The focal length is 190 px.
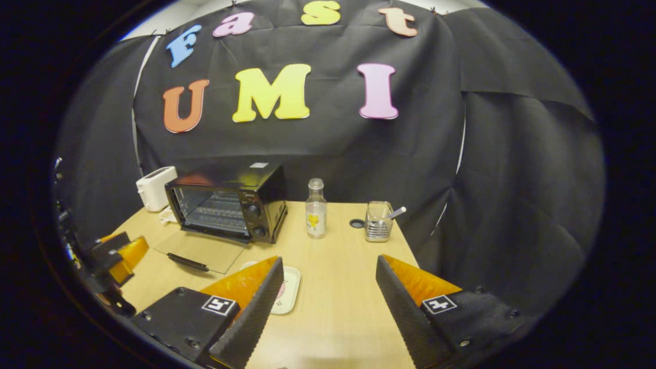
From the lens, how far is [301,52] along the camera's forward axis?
2.012 feet

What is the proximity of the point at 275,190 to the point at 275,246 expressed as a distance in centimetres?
18.7

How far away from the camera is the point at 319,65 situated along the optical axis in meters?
0.64

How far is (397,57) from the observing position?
607 mm

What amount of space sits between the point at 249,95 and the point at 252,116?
0.383 ft

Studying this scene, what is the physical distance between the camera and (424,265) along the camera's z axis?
0.96m

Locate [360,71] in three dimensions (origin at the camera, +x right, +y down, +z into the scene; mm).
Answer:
(139, -544, 650)

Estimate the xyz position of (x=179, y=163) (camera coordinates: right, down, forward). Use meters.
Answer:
(-0.820, -0.133, 0.789)

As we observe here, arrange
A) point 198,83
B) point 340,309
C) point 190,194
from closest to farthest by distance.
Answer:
1. point 340,309
2. point 190,194
3. point 198,83

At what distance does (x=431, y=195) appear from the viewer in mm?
858

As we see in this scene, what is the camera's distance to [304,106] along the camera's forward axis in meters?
0.72

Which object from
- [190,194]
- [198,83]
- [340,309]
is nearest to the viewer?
[340,309]

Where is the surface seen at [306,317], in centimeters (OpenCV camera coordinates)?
(-4.2, 29.5, 27.5)

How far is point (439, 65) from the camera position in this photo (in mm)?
598

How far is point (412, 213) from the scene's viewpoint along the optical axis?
0.90 m

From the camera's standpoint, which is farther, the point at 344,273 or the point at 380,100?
the point at 380,100

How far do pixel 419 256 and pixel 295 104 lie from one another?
3.917 feet

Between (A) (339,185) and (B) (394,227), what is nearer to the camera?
(B) (394,227)

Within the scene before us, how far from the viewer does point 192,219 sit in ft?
1.67

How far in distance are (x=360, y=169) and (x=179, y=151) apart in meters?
0.96

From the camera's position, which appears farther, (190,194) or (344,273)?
(190,194)

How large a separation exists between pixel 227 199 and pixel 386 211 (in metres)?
0.60

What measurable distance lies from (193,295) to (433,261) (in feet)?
3.82
